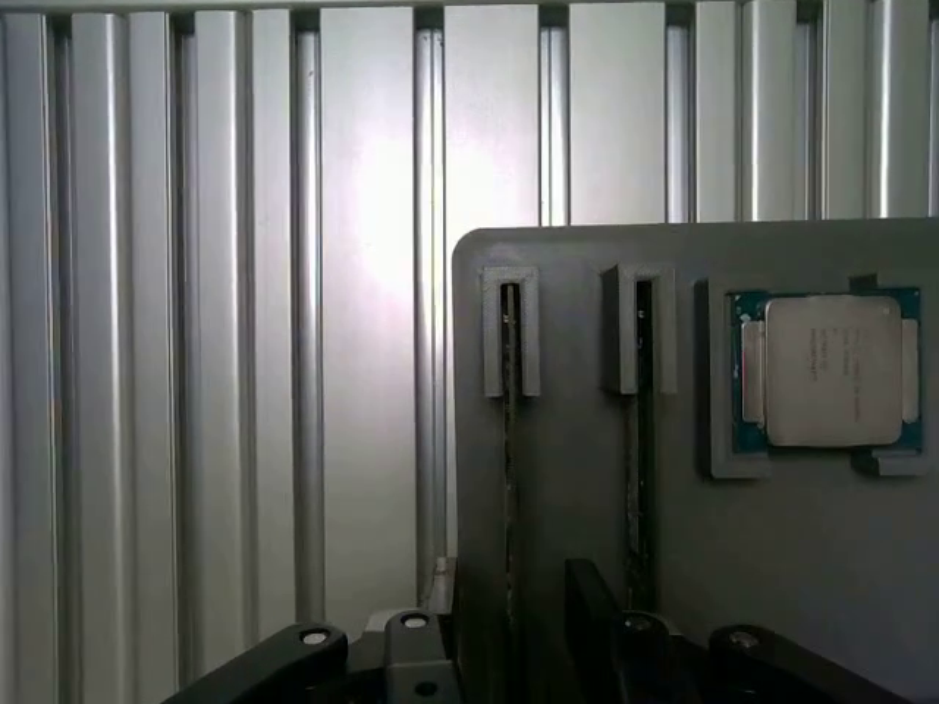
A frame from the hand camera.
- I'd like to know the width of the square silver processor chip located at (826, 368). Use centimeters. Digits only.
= 3.8
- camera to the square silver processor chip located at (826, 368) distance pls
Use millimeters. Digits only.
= 160
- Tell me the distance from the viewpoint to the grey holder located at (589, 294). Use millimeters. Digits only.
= 175
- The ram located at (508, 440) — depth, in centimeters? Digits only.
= 16.9
